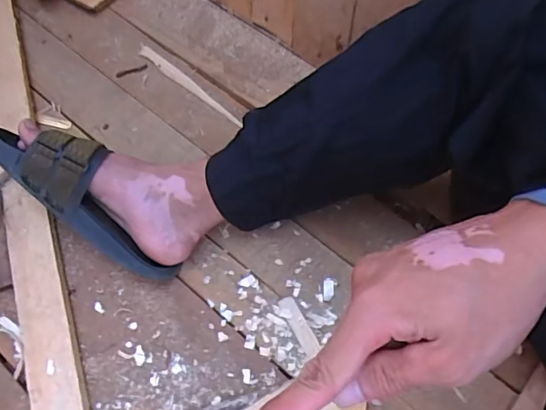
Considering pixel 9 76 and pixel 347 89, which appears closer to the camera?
pixel 347 89

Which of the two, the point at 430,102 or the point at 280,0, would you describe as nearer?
the point at 430,102

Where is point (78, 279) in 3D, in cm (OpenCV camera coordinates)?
(-23.6, 9.1, 62.5)

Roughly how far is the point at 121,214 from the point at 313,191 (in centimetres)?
22.6

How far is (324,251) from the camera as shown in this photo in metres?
0.635

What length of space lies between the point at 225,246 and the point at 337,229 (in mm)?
143

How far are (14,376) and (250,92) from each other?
0.479 meters

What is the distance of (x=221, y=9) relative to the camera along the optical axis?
0.850m

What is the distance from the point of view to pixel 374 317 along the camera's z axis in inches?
9.91

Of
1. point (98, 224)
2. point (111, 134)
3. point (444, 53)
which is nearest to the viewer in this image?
point (444, 53)

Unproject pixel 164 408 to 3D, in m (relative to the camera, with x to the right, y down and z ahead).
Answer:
(-0.118, 0.219, 0.554)

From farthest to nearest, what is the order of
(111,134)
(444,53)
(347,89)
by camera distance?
(111,134) > (347,89) > (444,53)

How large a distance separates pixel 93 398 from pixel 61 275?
14.8 cm

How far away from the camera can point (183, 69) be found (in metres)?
0.783

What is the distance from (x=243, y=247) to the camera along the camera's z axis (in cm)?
64.3

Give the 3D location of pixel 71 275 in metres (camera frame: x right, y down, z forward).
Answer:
(-0.247, 0.086, 0.629)

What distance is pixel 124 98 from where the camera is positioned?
763 mm

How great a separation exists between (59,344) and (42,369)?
30 mm

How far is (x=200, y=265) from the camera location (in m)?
0.636

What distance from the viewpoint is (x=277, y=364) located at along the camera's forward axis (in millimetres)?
575

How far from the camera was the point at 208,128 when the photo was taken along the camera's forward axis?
0.729m

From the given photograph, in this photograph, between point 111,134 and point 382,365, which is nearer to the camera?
point 382,365
